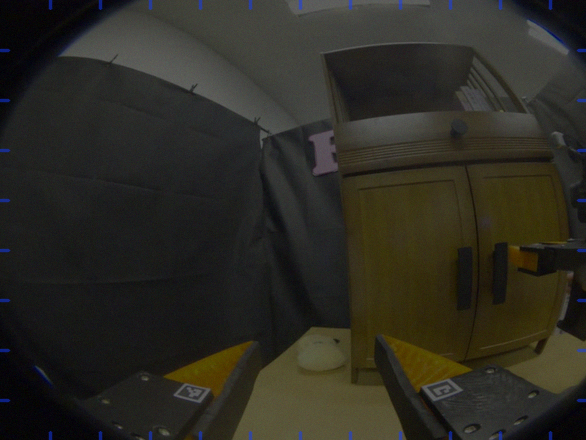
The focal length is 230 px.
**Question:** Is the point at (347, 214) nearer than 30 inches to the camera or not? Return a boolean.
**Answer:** true

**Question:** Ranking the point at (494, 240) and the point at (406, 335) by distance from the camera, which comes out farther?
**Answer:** the point at (406, 335)

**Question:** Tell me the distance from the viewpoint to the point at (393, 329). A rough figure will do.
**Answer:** 11 inches

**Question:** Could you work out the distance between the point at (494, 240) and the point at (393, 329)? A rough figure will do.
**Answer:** 8 inches

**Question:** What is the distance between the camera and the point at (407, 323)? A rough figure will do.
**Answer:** 10 inches

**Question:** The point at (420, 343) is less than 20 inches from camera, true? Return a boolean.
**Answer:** true

